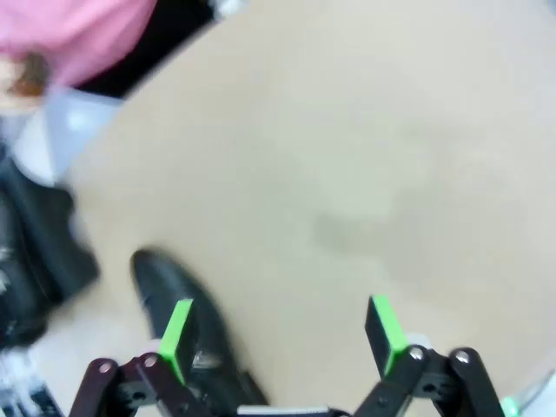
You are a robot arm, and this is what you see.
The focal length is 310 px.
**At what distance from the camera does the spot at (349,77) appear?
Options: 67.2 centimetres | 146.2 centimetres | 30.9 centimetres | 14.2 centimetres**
30.9 centimetres

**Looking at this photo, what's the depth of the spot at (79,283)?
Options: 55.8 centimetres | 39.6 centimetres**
39.6 centimetres

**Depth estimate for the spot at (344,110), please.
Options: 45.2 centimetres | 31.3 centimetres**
31.3 centimetres

